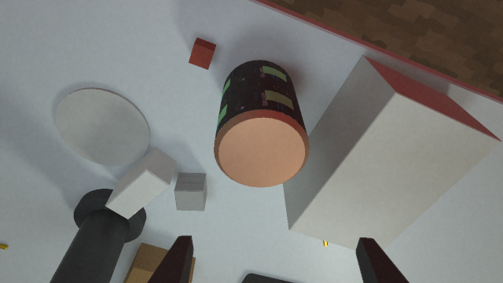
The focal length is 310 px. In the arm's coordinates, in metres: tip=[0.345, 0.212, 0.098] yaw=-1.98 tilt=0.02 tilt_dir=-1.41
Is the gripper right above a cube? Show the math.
Cube: pixel (202, 53)
Where the gripper would land: (265, 127)
Gap right in the image ≈ -0.055 m
Gap up in the image ≈ 0.023 m
Image right, in the arm's axes = (cos(yaw), sin(yaw)) = (cos(-1.98), sin(-1.98)) = (-0.398, -0.917)
Image up, in the arm's axes = (-sin(yaw), cos(yaw)) = (0.917, -0.398)
Move = gap right × image right + gap up × image up = -0.055 × (-0.398, -0.917) + 0.023 × (0.917, -0.398) = (0.043, 0.041) m
New position = tip + move = (0.345, 0.212) + (0.043, 0.041) = (0.388, 0.253) m
Length of the move = √(0.043² + 0.041²) = 0.059 m
Lined up (within 0.02 m)? 0.059 ≥ 0.02, so no
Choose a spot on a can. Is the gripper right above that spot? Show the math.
Can: pixel (260, 126)
Where the gripper would land: (265, 127)
Gap right in the image ≈ -0.004 m
Gap up in the image ≈ 0.001 m
Image right, in the arm's axes = (cos(yaw), sin(yaw)) = (cos(-1.98), sin(-1.98)) = (-0.398, -0.917)
Image up, in the arm's axes = (-sin(yaw), cos(yaw)) = (0.917, -0.398)
Move = gap right × image right + gap up × image up = -0.004 × (-0.398, -0.917) + 0.001 × (0.917, -0.398) = (0.003, 0.003) m
New position = tip + move = (0.345, 0.212) + (0.003, 0.003) = (0.348, 0.215) m
Length of the move = √(0.003² + 0.003²) = 0.004 m
Lined up (within 0.02 m)? 0.004 < 0.02, so yes
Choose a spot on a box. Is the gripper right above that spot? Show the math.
Box: pixel (381, 158)
Where the gripper would land: (265, 127)
Gap right in the image ≈ 0.103 m
Gap up in the image ≈ -0.047 m
Image right, in the arm's axes = (cos(yaw), sin(yaw)) = (cos(-1.98), sin(-1.98)) = (-0.398, -0.917)
Image up, in the arm's axes = (-sin(yaw), cos(yaw)) = (0.917, -0.398)
Move = gap right × image right + gap up × image up = 0.103 × (-0.398, -0.917) + (-0.047) × (0.917, -0.398) = (-0.084, -0.076) m
New position = tip + move = (0.345, 0.212) + (-0.084, -0.076) = (0.261, 0.136) m
Length of the move = √((-0.084)² + (-0.076)²) = 0.113 m
Lined up (within 0.02 m)? 0.113 ≥ 0.02, so no
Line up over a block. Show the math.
Block: pixel (191, 191)
Where the gripper would land: (265, 127)
Gap right in the image ≈ -0.080 m
Gap up in the image ≈ -0.135 m
Image right, in the arm's axes = (cos(yaw), sin(yaw)) = (cos(-1.98), sin(-1.98)) = (-0.398, -0.917)
Image up, in the arm's axes = (-sin(yaw), cos(yaw)) = (0.917, -0.398)
Move = gap right × image right + gap up × image up = -0.080 × (-0.398, -0.917) + (-0.135) × (0.917, -0.398) = (-0.092, 0.127) m
New position = tip + move = (0.345, 0.212) + (-0.092, 0.127) = (0.253, 0.339) m
Length of the move = √((-0.092)² + 0.127²) = 0.157 m
Lined up already (within 0.02 m)? 0.157 ≥ 0.02, so no
